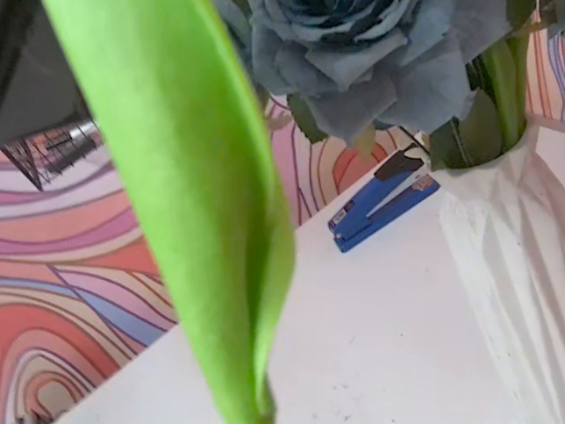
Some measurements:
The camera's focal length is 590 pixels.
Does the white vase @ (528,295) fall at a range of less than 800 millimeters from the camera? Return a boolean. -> True
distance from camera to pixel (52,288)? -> 767 millimeters
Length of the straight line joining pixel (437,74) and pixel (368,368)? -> 410 millimeters
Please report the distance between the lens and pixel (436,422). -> 493 millimeters
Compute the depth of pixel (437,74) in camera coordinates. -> 212 millimeters
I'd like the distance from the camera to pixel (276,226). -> 78 millimeters
